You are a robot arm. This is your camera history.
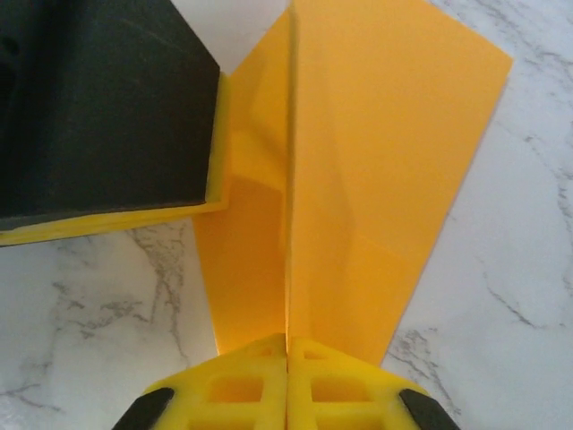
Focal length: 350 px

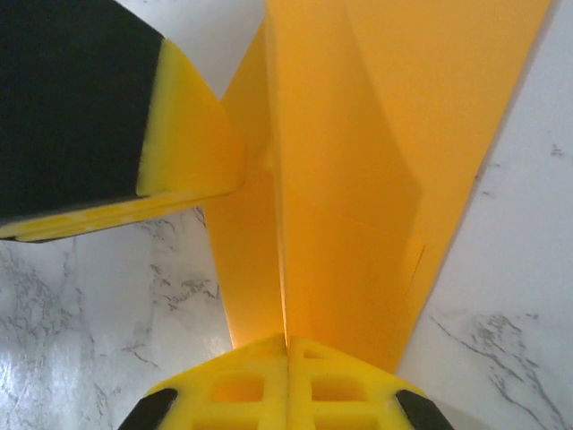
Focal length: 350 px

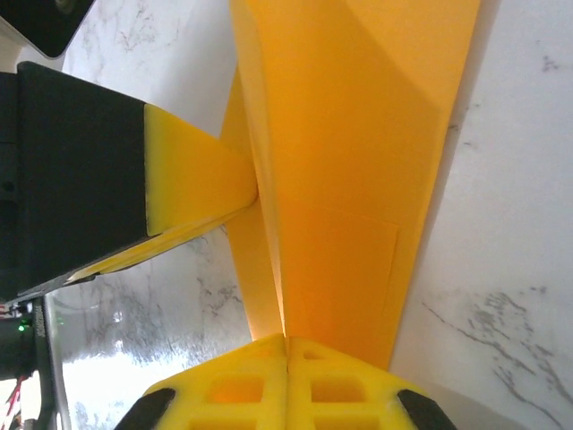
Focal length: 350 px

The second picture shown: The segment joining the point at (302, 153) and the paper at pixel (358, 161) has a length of two centimetres.
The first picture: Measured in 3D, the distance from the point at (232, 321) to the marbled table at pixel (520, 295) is ten centimetres.
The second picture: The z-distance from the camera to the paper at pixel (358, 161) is eleven centimetres.
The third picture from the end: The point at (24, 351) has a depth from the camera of ten centimetres.
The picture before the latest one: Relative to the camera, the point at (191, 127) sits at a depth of eight centimetres.
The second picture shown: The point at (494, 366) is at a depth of eight centimetres.
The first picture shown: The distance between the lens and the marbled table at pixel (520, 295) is twelve centimetres.
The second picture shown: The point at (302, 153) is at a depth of eleven centimetres.
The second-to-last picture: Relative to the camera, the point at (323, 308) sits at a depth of ten centimetres.
